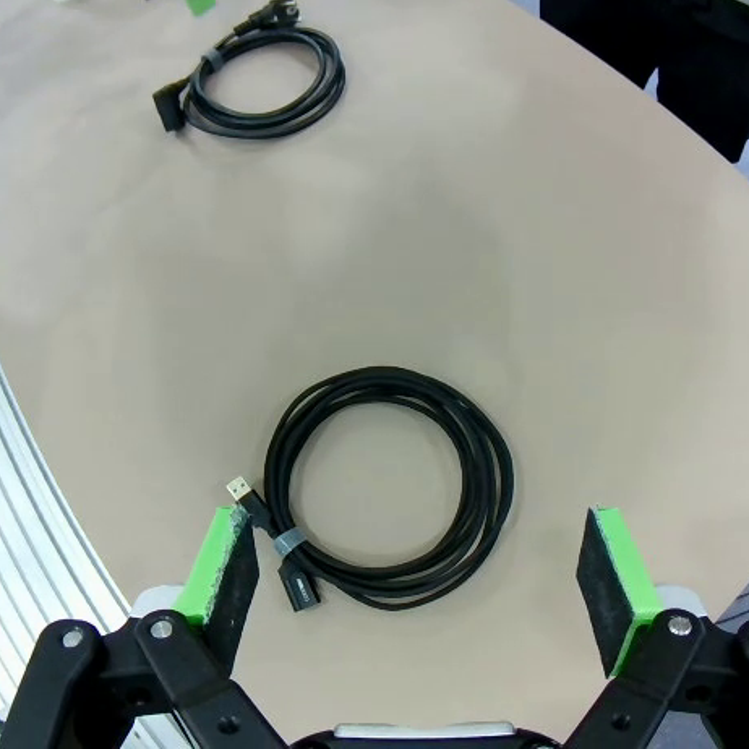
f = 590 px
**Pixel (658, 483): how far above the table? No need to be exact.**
It's 0 centimetres up.

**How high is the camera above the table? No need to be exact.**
The camera is at 38 centimetres.

